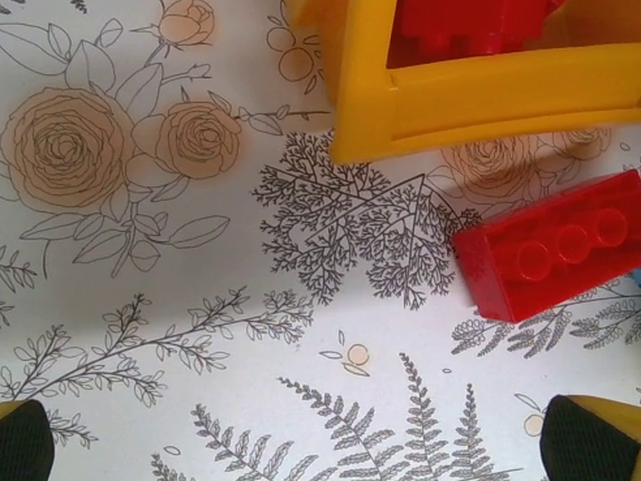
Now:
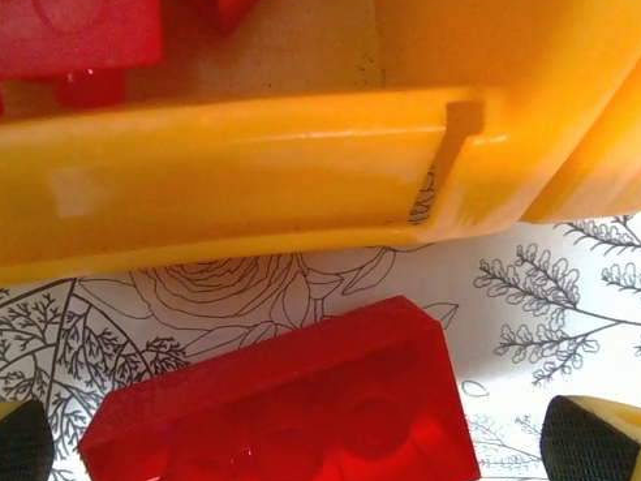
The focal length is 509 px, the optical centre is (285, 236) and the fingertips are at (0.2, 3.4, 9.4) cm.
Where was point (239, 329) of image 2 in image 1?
[508, 203]
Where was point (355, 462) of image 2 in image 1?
[600, 248]
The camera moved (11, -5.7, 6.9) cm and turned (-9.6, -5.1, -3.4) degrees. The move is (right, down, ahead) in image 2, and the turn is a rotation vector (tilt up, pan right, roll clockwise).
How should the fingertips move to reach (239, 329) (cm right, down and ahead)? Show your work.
Match in image 1: (508, 203)
Lens distortion: small
With the camera's turn undone = (508, 203) rotated by (9.6, 5.1, 3.4) degrees = (575, 128)
Parallax in x = 575 − 239 = 336 px
Pixels from centre = 575 − 285 = 290 px
Depth = (focal length × move right − pixels from centre × move ahead) / parallax = (509 × 11 − 290 × 6.9) / 336 = (5599 − 2001) / 336 = 3598 / 336 = 10.7 cm
Right of the camera = (x − centre x) × depth / focal length = (239 − 285) × 10.7 / 509 = -1.0 cm
Down from the camera = (y − centre y) × depth / focal length = (329 − 236) × 10.7 / 509 = 2.0 cm
From the fingertips = (right, down, depth) − fingertips = (-1.0, 2.0, 10.7) − (0.2, 3.4, 9.4) = (-1.2, -1.4, 1.3) cm
Between the fingers? no
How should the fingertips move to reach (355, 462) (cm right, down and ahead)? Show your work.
Match in image 1: (600, 248)
Lens distortion: small
With the camera's turn undone = (600, 248) rotated by (9.6, 5.1, 3.4) degrees = (670, 182)
Parallax in x = 670 − 355 = 315 px
Pixels from centre = 670 − 285 = 385 px
Depth = (focal length × move right − pixels from centre × move ahead) / parallax = (509 × 11 − 385 × 6.9) / 315 = (5599 − 2656.5) / 315 = 2942.5 / 315 = 9.3 cm
Right of the camera = (x − centre x) × depth / focal length = (355 − 285) × 9.3 / 509 = 1.3 cm
Down from the camera = (y − centre y) × depth / focal length = (462 − 236) × 9.3 / 509 = 4.1 cm
From the fingertips = (right, down, depth) − fingertips = (1.3, 4.1, 9.3) − (0.2, 3.4, 9.4) = (1.1, 0.7, -0.1) cm
Between the fingers? yes
